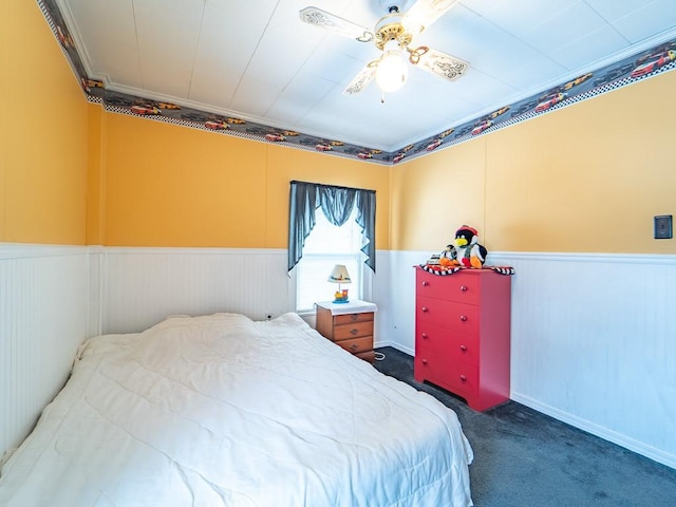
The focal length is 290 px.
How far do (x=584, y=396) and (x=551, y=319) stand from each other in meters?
0.56

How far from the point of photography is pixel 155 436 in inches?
45.9

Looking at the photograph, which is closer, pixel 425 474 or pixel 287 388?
pixel 425 474

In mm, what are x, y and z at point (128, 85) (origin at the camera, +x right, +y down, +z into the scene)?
(-1731, -1391, 2432)

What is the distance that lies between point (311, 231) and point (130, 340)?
6.31ft

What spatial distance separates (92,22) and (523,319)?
3689 millimetres

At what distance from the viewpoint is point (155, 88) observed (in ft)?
8.15

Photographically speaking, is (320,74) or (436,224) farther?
(436,224)

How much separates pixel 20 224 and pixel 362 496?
1772 millimetres

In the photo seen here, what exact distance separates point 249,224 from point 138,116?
131cm

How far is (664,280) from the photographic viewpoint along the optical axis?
1.82m

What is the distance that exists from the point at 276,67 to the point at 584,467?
10.8 feet

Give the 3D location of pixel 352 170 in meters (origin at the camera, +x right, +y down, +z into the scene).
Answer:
(0.18, -1.03, 3.67)

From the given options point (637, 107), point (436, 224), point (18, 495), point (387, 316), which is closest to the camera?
point (18, 495)

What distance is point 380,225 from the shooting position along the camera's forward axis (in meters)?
3.91

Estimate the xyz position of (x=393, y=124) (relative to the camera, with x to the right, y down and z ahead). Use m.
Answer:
(0.59, -1.37, 3.12)

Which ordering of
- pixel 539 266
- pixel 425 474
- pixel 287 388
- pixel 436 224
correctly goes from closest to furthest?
pixel 425 474 < pixel 287 388 < pixel 539 266 < pixel 436 224

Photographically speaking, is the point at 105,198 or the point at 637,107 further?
the point at 105,198

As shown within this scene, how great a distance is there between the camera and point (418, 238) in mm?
3529

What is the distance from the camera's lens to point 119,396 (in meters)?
1.49

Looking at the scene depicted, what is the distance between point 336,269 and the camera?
11.0ft

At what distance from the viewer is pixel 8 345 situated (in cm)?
118

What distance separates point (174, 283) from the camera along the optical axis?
2.71 metres
